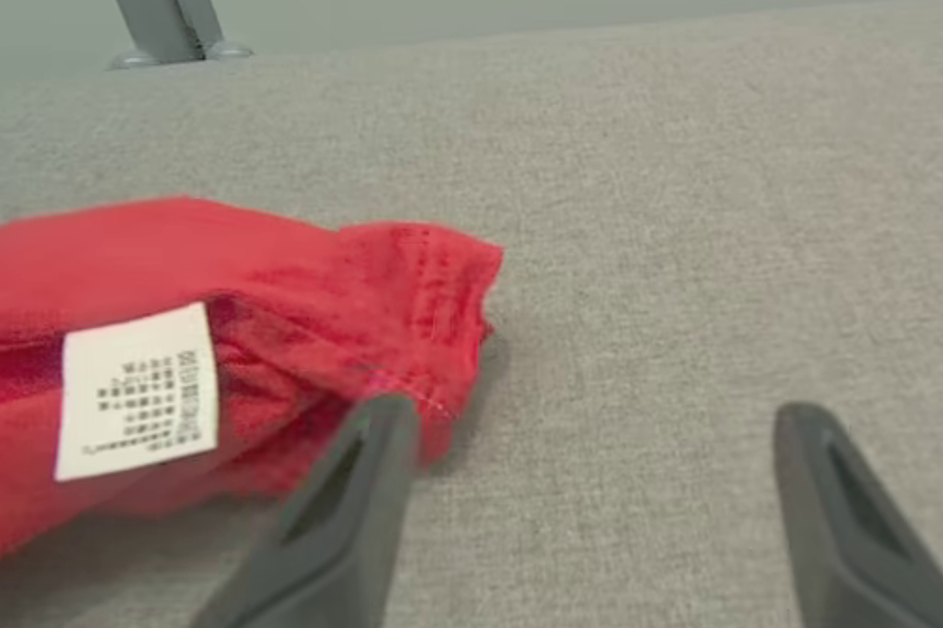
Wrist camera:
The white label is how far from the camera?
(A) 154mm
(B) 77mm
(A)

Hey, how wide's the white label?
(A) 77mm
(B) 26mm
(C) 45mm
(B)

